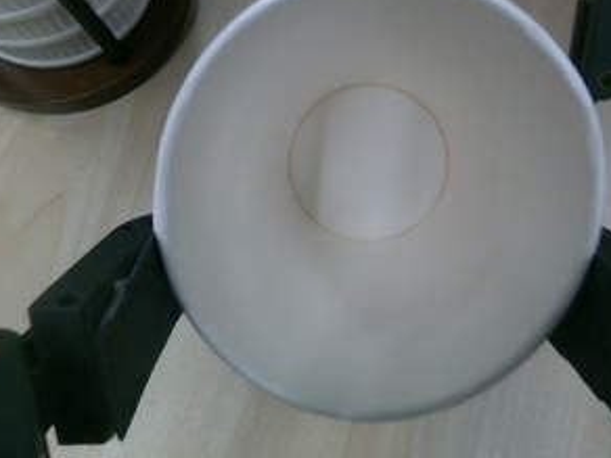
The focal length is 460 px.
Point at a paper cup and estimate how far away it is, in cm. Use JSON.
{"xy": [379, 189], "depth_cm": 11.2}
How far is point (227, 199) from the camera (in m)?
0.092
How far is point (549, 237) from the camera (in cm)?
8.0
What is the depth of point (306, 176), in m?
0.113
